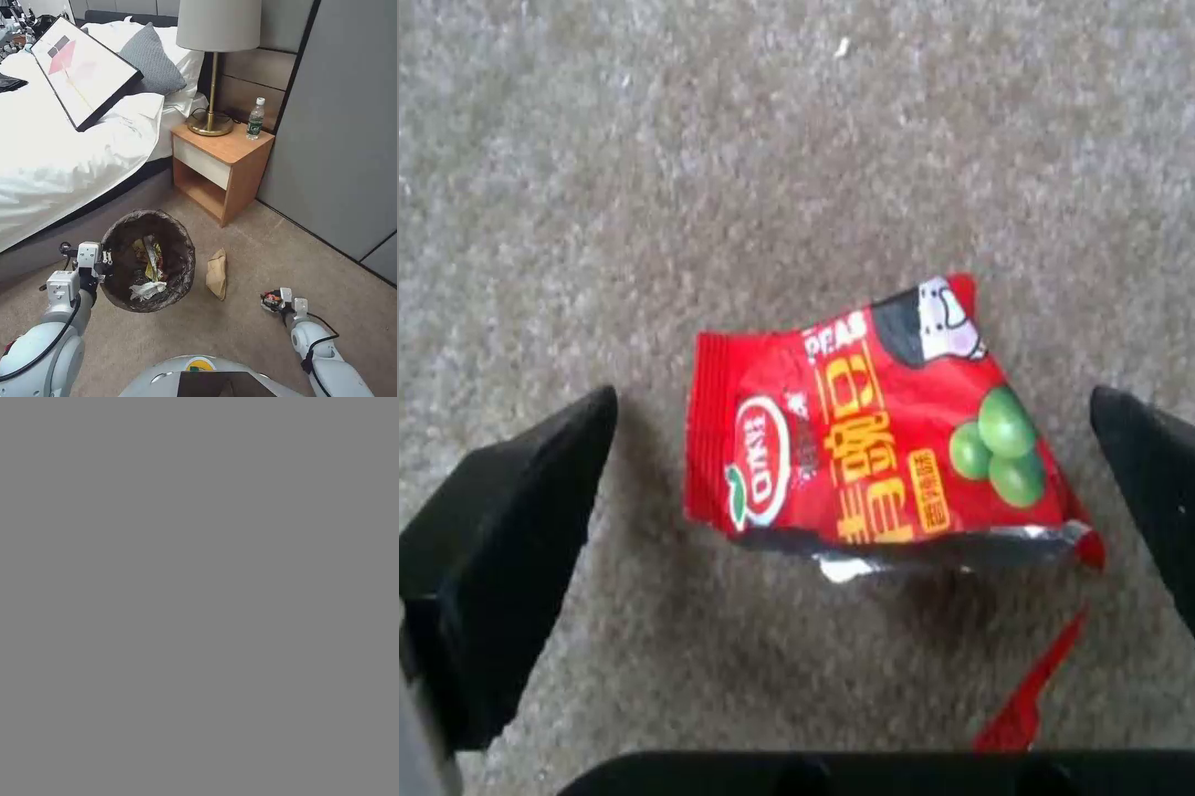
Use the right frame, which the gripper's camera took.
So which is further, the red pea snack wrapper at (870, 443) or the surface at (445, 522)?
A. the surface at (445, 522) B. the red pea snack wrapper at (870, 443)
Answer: B.
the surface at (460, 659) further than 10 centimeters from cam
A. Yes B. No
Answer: B.
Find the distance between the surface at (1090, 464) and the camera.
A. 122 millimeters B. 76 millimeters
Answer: A.
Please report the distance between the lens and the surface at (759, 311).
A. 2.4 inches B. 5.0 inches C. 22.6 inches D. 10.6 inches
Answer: B.
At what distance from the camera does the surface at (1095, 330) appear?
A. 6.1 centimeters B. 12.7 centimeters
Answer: B.
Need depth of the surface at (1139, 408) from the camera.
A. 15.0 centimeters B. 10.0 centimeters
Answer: B.
